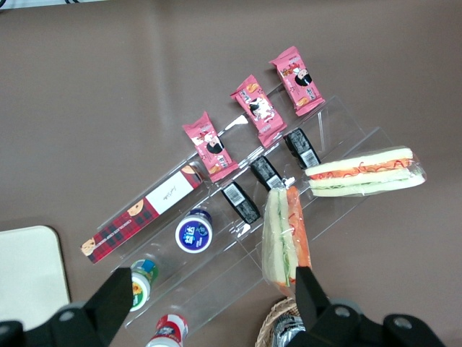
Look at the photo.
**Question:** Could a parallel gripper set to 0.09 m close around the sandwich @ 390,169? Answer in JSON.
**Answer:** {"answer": true}

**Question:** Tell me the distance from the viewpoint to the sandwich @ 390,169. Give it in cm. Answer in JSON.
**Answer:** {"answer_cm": 34.9}

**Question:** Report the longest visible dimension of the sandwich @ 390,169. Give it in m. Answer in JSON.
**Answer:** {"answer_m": 0.146}

